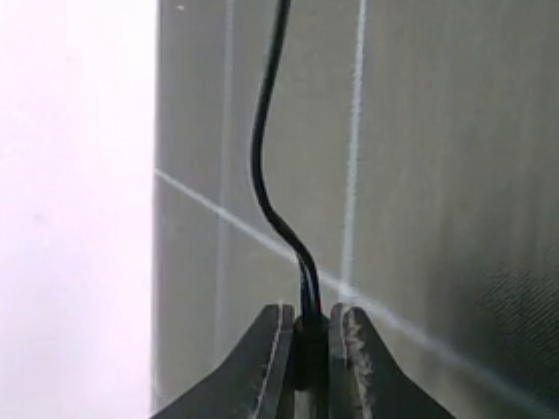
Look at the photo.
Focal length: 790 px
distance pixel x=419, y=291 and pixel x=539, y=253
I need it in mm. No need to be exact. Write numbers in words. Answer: Thirty-eight millimetres.
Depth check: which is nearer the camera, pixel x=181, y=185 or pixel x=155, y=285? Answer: Pixel x=181, y=185.
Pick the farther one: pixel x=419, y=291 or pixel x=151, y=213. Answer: Pixel x=151, y=213.
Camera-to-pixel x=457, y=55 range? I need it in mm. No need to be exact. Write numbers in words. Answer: One hundred thirty-seven millimetres.
